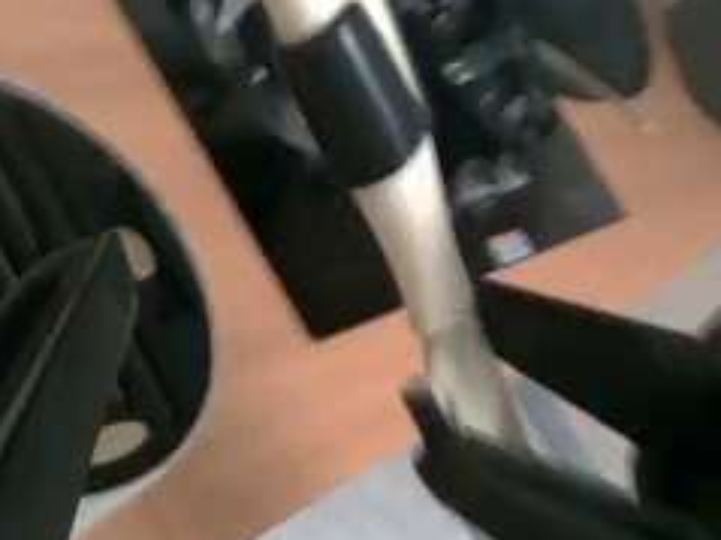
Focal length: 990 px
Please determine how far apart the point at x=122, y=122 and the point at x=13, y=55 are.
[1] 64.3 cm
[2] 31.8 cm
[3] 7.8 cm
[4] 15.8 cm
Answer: [3] 7.8 cm
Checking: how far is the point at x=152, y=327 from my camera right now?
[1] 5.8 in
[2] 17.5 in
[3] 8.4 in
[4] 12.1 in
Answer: [4] 12.1 in
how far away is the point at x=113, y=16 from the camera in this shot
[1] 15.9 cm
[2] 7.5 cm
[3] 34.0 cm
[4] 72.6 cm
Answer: [4] 72.6 cm
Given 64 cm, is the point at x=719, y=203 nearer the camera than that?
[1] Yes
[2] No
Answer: [2] No
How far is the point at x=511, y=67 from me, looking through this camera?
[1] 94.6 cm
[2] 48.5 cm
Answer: [1] 94.6 cm
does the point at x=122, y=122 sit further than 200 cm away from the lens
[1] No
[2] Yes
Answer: [1] No
